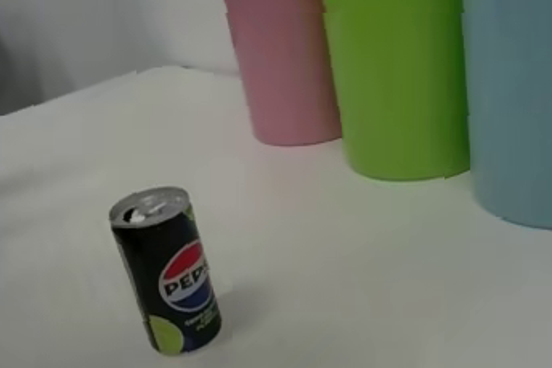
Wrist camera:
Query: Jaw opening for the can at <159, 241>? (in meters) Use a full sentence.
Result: The real-world width of the can at <159, 241> is close to 0.047 m.
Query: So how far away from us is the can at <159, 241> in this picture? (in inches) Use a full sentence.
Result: Relative to the camera, the can at <159, 241> sits at a depth of 15.2 in.
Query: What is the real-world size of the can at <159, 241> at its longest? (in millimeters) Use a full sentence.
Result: The true length of the can at <159, 241>, not its pixel size, is 112 mm.
